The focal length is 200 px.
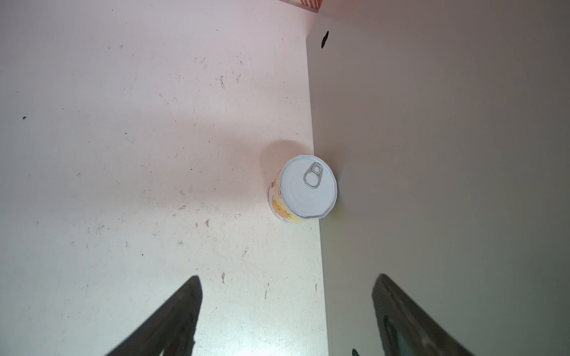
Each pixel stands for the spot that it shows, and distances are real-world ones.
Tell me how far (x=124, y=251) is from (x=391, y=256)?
27.1 centimetres

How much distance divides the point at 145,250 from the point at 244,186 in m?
0.130

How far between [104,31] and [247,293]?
38.5 centimetres

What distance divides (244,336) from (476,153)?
0.887 feet

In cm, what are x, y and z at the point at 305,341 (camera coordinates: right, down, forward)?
(2.3, 19.2, 24.6)

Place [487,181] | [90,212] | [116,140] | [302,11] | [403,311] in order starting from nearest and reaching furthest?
1. [403,311]
2. [487,181]
3. [90,212]
4. [116,140]
5. [302,11]

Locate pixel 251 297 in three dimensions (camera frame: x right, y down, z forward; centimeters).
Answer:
(-4.3, 13.9, 24.3)

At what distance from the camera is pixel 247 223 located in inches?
10.40

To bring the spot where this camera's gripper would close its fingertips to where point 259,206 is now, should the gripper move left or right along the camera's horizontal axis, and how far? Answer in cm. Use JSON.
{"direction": "left", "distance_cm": 3.6}

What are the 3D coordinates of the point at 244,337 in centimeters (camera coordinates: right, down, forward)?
(-4.8, 17.5, 22.9)

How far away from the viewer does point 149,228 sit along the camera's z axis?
0.231 m

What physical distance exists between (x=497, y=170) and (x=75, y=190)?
0.366m

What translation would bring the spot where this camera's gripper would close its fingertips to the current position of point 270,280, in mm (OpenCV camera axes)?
(-19, 75, 160)

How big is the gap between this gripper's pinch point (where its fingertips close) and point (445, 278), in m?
0.109

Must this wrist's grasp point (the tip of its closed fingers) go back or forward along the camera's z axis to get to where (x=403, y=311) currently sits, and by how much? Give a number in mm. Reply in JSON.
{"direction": "back", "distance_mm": 22}

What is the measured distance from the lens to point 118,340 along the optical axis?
19.9 centimetres

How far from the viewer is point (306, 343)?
0.806 ft

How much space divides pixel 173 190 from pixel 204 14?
0.936ft

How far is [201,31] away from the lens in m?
0.325

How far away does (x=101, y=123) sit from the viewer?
24.6cm

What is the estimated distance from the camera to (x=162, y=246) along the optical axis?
230mm

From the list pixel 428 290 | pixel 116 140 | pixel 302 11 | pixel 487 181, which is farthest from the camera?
pixel 302 11

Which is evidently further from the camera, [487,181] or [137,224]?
[137,224]

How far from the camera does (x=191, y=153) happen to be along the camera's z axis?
26.8 centimetres

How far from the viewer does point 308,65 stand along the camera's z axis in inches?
14.54

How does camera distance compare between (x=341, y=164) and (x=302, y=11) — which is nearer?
(x=341, y=164)

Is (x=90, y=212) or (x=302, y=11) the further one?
(x=302, y=11)
